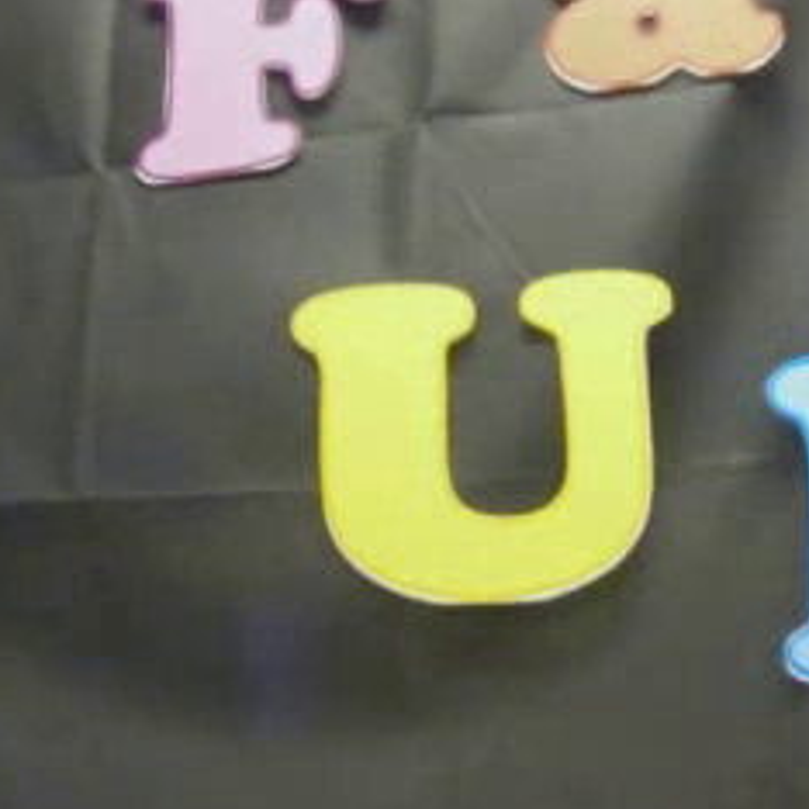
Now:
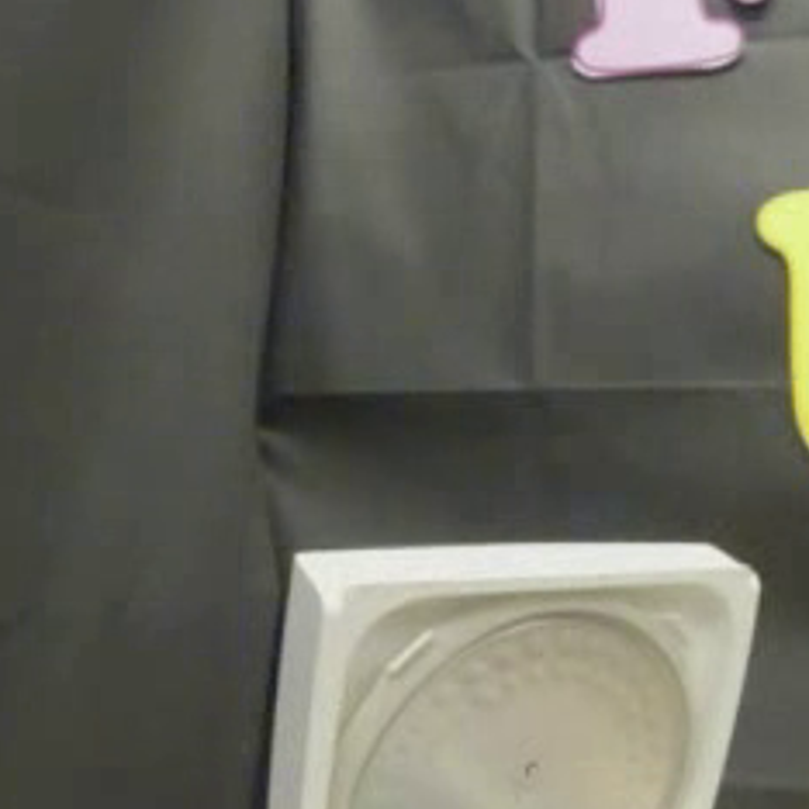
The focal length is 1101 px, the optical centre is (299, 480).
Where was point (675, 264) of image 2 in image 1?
[217, 369]
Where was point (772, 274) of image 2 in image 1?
[306, 375]
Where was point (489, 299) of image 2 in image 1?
[39, 411]
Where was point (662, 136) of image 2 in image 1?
[213, 240]
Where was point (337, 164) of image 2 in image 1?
out of view
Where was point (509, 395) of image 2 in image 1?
[50, 503]
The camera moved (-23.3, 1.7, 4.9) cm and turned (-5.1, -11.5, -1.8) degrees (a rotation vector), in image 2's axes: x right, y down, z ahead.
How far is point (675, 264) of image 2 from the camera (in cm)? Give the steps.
Match in image 1: (217, 369)
Lens distortion: too large to triangulate
Estimated depth ≈ 101.2 cm
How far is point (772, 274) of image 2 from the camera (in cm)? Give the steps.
Match in image 1: (306, 375)
Lens distortion: too large to triangulate
Estimated depth ≈ 96.6 cm
